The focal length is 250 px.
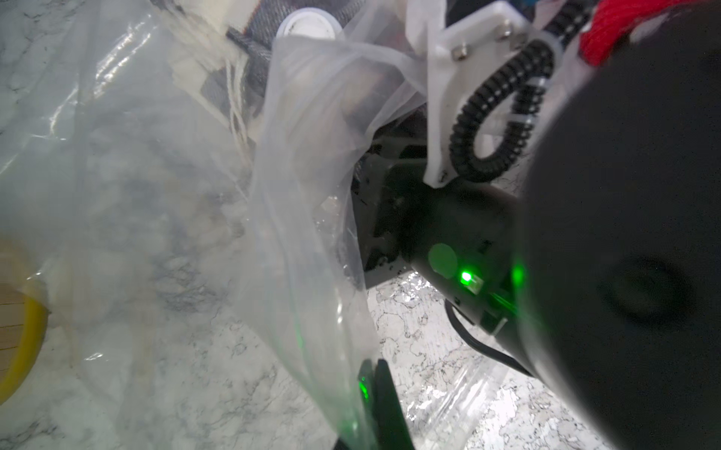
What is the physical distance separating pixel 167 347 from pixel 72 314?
0.103m

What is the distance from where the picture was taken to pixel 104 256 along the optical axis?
0.242 meters

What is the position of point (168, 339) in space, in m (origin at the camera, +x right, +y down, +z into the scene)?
(-0.177, 0.096, 0.226)

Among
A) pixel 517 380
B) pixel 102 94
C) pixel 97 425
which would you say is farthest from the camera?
pixel 102 94

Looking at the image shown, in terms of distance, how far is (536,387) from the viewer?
0.654ft

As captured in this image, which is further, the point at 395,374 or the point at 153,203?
the point at 153,203

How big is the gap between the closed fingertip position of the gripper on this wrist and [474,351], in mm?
149

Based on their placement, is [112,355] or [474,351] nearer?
[474,351]

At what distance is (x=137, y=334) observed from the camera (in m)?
0.230

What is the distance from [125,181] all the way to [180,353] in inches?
6.55

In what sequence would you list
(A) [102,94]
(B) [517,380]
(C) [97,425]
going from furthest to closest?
(A) [102,94] → (C) [97,425] → (B) [517,380]

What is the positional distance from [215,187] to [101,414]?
0.699 ft

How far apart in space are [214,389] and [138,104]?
0.273 m

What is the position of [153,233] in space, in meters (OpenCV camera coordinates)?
(-0.200, 0.007, 0.239)

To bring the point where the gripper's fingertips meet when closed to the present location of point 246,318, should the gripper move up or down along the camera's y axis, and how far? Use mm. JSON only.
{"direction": "down", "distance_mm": 25}

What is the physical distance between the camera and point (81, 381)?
229 millimetres

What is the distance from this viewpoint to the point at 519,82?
0.081 m

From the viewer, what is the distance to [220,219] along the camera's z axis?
9.22 inches

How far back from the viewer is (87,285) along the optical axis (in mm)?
240

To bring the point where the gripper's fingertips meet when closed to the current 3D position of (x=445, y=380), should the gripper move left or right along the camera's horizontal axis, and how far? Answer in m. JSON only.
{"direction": "right", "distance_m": 0.065}

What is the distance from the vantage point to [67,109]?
0.887 ft

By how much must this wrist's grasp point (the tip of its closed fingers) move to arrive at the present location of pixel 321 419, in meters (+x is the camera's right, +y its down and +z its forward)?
(-0.036, 0.098, 0.111)

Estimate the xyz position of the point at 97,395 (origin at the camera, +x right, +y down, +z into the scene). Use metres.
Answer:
(-0.241, 0.142, 0.226)

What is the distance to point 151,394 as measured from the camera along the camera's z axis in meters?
0.222

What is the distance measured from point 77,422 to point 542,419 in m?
0.397

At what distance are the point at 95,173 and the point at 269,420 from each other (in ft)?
0.928
